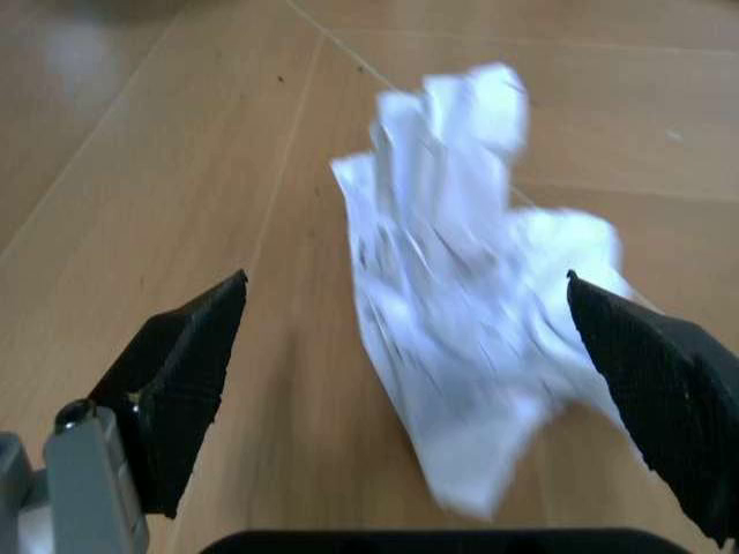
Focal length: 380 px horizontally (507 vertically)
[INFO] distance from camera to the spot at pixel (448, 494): 0.135 metres
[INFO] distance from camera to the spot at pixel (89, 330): 0.179 metres
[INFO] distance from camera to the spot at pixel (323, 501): 0.141 metres
